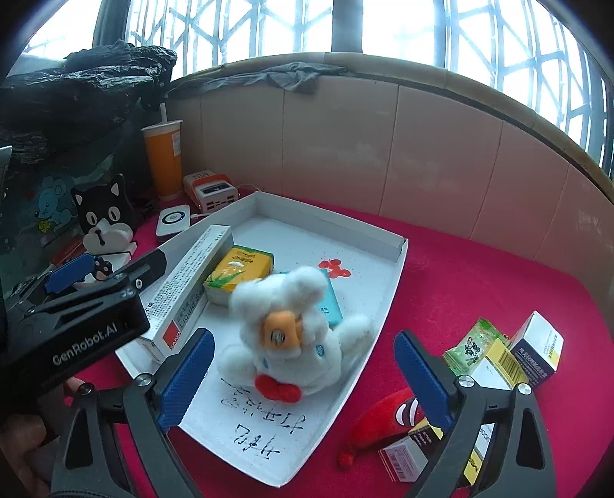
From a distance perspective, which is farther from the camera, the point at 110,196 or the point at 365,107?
the point at 365,107

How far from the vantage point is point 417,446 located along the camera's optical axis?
3.64 inches

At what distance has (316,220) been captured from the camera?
0.343m

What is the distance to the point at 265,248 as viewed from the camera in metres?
0.316

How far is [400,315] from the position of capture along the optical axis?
9.43 inches

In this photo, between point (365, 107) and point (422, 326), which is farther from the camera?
point (365, 107)

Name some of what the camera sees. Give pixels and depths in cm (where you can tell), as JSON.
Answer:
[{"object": "white plush toy", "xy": [291, 337], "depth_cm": 13.8}, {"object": "yellow tissue pack", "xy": [238, 272], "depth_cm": 23.0}, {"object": "shallow white tray", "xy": [395, 274]}, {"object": "red plush toy", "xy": [388, 417], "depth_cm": 12.9}, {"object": "green packet", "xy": [472, 345], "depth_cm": 18.7}, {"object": "long white box", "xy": [184, 283], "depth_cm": 19.5}]

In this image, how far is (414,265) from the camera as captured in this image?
0.308 m

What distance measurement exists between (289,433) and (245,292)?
4.40 inches

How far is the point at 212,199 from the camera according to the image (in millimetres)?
368

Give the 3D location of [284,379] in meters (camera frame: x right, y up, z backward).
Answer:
(-0.013, -0.079, -0.148)

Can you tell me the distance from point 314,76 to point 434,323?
0.401 m

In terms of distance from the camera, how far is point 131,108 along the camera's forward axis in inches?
11.48

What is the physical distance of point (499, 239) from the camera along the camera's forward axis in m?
0.351

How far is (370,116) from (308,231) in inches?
8.80

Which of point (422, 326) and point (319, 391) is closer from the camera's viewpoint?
point (319, 391)

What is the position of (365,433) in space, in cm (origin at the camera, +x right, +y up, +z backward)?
(4.2, -11.6, -12.8)

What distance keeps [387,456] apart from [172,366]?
0.150m
